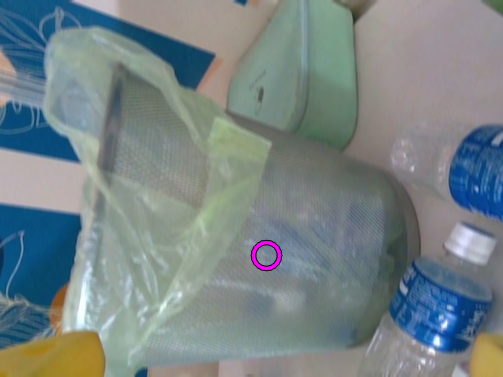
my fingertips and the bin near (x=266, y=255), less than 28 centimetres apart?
yes
